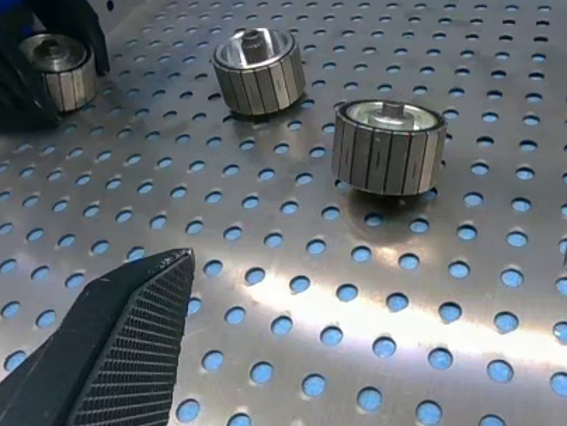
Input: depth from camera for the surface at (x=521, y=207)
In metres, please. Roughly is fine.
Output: 0.20 metres
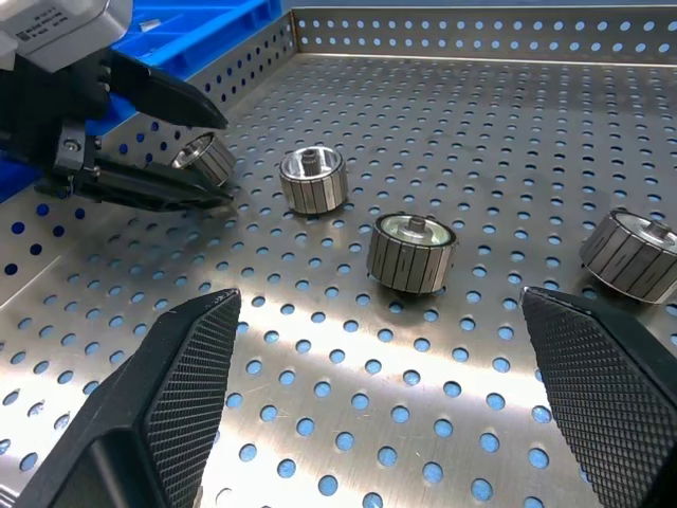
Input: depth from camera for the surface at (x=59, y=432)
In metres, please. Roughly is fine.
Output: 0.17 metres
